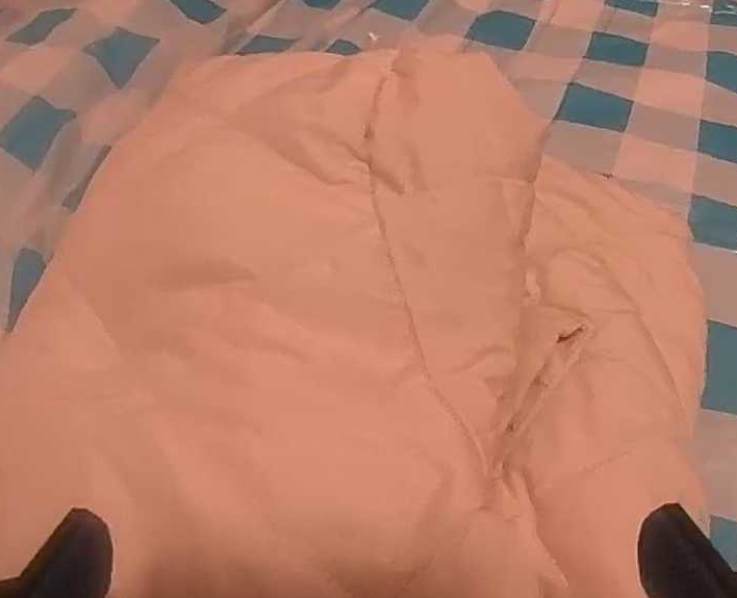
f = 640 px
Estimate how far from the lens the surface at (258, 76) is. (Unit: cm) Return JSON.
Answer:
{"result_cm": 28.1}
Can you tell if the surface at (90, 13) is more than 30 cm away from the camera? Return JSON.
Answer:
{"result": true}
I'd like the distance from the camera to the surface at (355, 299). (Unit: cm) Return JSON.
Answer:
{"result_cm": 20.5}
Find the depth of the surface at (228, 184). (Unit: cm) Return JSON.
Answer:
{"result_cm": 23.6}
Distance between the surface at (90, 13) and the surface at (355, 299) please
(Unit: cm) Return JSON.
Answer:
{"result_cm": 46.9}
